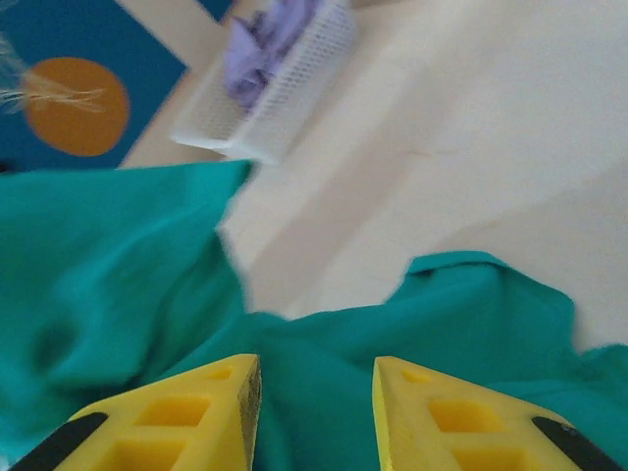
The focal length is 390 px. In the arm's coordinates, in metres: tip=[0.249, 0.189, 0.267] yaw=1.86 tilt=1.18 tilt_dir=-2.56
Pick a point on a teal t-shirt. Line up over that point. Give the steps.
Teal t-shirt: at (121, 289)
Where the gripper would land: (528, 463)
Offset right in the image ≈ -0.065 m
Offset up in the image ≈ 0.032 m
Image right, in the arm's axes = (cos(yaw), sin(yaw)) = (cos(1.86), sin(1.86)) = (-0.285, 0.958)
Image up, in the arm's axes = (-sin(yaw), cos(yaw)) = (-0.958, -0.285)
Move = offset right × image right + offset up × image up = -0.065 × (-0.285, 0.958) + 0.032 × (-0.958, -0.285) = (-0.012, -0.071) m
Target = tip + move = (0.249, 0.189) + (-0.012, -0.071) = (0.237, 0.118) m
Length of the move = √((-0.012)² + (-0.071)²) = 0.072 m
Lined up already (within 0.02 m)? 0.072 ≥ 0.02, so no
